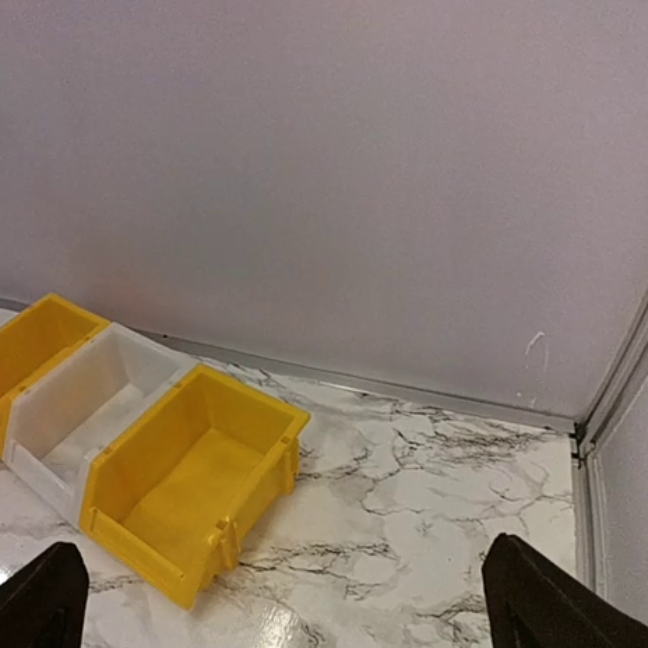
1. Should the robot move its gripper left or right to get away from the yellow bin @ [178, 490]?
right
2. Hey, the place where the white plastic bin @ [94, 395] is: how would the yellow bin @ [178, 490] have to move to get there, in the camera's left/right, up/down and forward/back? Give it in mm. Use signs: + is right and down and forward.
-105, -76, 68
